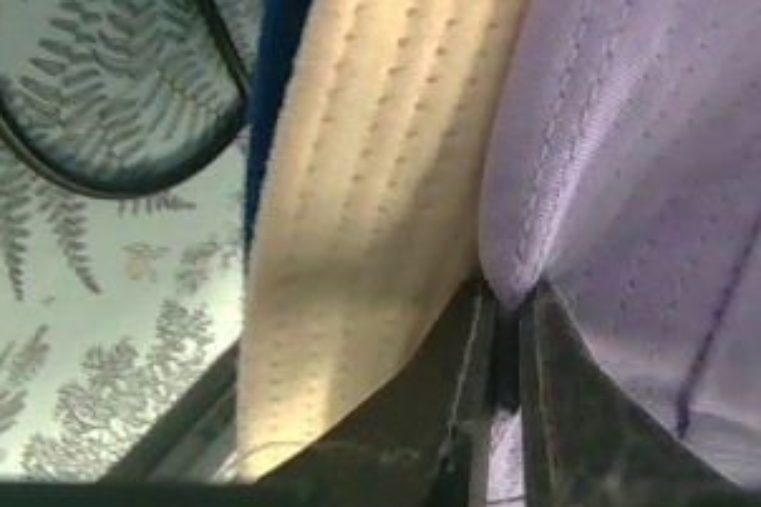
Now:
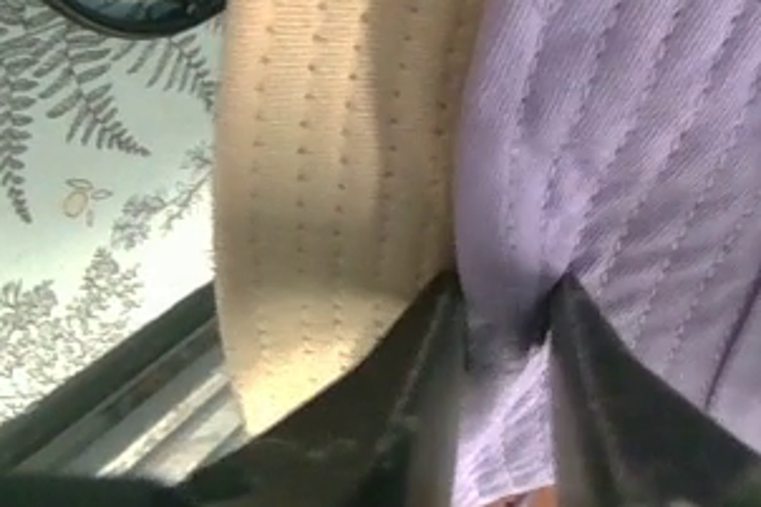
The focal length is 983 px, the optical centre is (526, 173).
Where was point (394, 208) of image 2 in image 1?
moved
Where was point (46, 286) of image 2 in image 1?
[125, 343]
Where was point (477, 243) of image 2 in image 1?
moved
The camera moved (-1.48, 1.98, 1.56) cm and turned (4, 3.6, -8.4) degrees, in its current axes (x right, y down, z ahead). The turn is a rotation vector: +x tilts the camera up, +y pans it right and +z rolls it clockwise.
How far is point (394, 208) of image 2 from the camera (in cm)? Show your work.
Match in image 1: it moved, so can't triangulate
Estimated depth ≈ 12.9 cm
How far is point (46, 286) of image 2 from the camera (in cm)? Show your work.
Match in image 1: (125, 343)
Lens distortion: small
Corrected for the turn = (125, 343) rotated by (-4, -3.6, 8.4) degrees = (19, 352)
Parallax in y = 352 - 286 = 66 px
Pixels from centre = 352 - 173 = 179 px
Depth = (focal length * move down - pixels from centre * move ahead) / parallax = (983 * 1.98 - 179 * 1.56) / 66 = (1946.34 - 279.24) / 66 = 1667.1 / 66 = 25.3 cm
